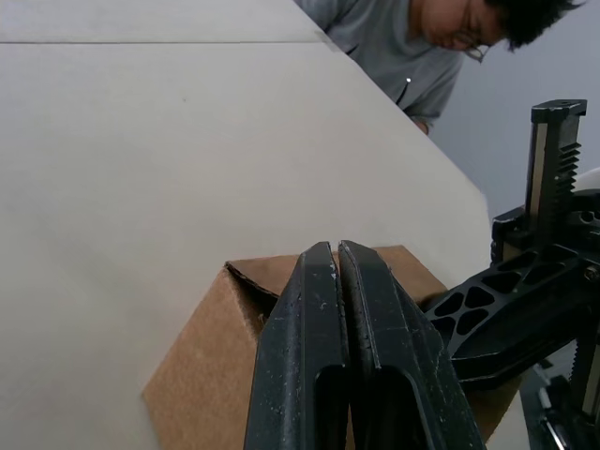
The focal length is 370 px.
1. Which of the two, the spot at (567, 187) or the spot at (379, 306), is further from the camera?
the spot at (567, 187)
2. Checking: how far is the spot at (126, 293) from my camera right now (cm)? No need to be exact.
14 centimetres
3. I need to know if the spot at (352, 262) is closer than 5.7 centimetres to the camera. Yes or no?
no
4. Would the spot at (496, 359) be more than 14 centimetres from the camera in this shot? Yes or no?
no
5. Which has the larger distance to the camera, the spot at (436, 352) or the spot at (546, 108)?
the spot at (546, 108)
